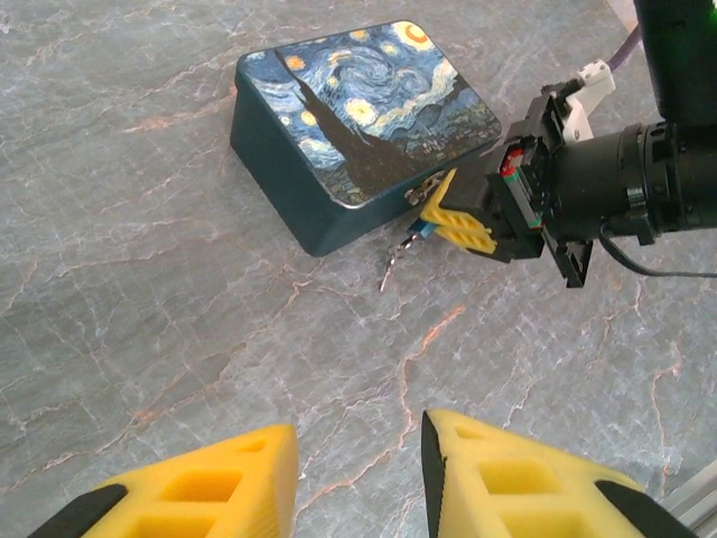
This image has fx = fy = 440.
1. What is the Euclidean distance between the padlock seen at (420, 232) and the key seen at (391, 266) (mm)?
44 mm
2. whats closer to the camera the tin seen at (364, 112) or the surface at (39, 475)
The surface at (39, 475)
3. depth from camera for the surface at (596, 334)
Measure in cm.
39.2 cm
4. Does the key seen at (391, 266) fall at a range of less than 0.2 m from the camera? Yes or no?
No
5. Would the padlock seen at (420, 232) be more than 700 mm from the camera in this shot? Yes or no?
No
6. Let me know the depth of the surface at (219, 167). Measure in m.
0.330 m
